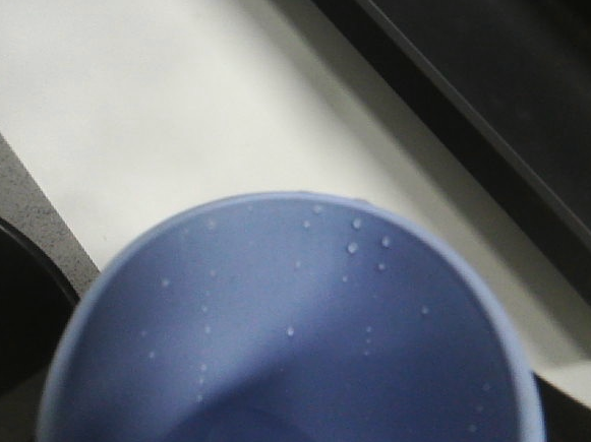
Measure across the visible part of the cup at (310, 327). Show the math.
Actual size ≈ 7.7 cm
Opposite edges: (68, 327), (506, 327)
Apparent size = 506 − 68 = 438 px
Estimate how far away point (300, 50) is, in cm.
36.3
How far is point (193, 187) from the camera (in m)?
0.410
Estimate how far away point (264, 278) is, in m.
0.114
